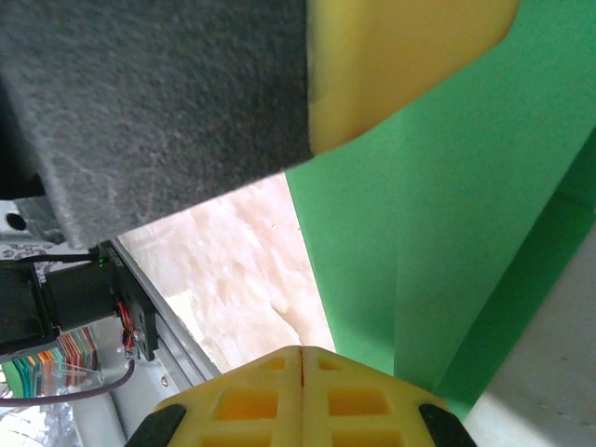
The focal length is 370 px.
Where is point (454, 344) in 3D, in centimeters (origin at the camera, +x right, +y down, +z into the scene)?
(3.4, 2.6, 8.0)

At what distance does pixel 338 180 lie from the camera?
0.099m

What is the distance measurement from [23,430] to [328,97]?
89.5 centimetres

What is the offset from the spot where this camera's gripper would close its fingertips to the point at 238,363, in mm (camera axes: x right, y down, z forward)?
(-34, 41, 111)

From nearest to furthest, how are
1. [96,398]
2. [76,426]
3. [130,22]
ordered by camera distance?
[130,22]
[76,426]
[96,398]

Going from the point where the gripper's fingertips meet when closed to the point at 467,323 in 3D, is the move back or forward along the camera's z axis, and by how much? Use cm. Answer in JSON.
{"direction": "back", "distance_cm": 1.7}

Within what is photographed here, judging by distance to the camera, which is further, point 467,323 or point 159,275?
point 159,275

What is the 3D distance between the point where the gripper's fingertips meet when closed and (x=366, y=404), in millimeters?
25

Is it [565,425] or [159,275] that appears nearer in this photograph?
[565,425]

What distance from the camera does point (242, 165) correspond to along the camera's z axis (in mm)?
41

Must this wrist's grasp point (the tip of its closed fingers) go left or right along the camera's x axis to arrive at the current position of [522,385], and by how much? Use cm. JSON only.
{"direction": "right", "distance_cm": 5.1}

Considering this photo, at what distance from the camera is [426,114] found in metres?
0.073

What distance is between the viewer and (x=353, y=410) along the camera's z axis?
0.239 ft

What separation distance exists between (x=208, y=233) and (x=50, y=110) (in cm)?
16.3

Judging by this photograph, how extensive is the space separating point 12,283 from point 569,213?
39.9cm

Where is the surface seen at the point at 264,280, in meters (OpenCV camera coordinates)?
(-0.015, 0.023, 0.161)

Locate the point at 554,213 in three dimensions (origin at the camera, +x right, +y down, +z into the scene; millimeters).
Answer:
(49, -3, 69)

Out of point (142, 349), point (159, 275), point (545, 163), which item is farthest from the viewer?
point (142, 349)

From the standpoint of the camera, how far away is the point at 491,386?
0.088m

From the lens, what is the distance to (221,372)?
0.228 m

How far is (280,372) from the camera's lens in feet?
0.249

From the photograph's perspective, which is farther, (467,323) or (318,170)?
(318,170)

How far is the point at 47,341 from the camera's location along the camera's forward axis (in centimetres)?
33.5

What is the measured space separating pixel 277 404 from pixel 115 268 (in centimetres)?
35.9

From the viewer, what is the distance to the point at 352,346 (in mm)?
112

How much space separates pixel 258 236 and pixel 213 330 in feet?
0.308

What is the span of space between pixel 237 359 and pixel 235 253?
0.067 meters
